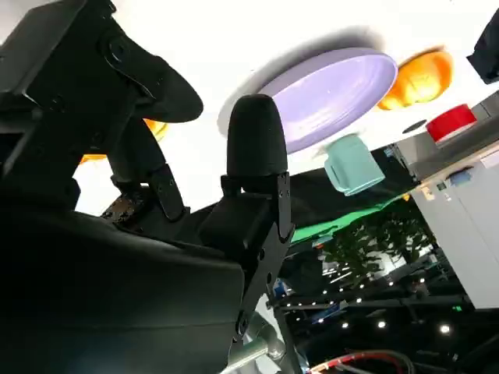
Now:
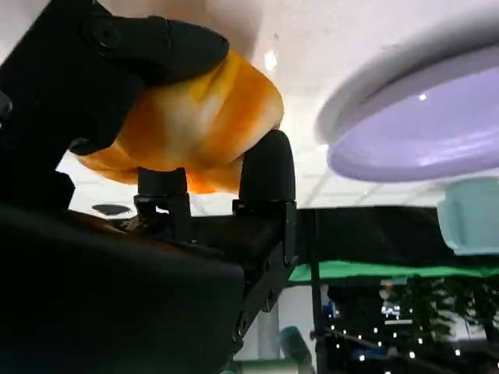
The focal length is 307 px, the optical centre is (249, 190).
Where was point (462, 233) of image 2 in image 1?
[345, 179]
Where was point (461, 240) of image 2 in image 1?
[345, 184]
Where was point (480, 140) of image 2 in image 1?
[330, 112]
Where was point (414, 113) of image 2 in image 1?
[280, 105]
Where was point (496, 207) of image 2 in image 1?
[361, 154]
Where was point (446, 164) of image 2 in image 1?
[315, 133]
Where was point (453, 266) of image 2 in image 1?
[358, 210]
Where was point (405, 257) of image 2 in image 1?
[321, 214]
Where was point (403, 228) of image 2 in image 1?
[313, 192]
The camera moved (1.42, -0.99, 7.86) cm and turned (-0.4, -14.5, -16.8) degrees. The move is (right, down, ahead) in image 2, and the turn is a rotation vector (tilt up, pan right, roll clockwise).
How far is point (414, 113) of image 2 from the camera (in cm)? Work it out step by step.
In image 1: (280, 105)
Lens distortion: small
Without the rotation = (280, 105) rotated by (0.4, 14.5, 16.8) degrees = (387, 122)
Parallax in x = 387 - 414 = -27 px
Pixels from centre = 387 - 249 = 138 px
Depth = (focal length · move right - pixels from centre · move ahead) / parallax = (307 · 1.42 - 138 · 7.86) / (-27) = (435.94 - 1084.68) / (-27) = -648.74 / (-27) = 24.0 cm
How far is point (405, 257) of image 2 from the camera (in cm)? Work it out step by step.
In image 1: (321, 214)
Lens distortion: small
Without the rotation = (321, 214) rotated by (0.4, 14.5, 16.8) degrees = (398, 248)
Parallax in y = 248 - 257 = -9 px, too small to triangulate
Depth ≈ 82.5 cm
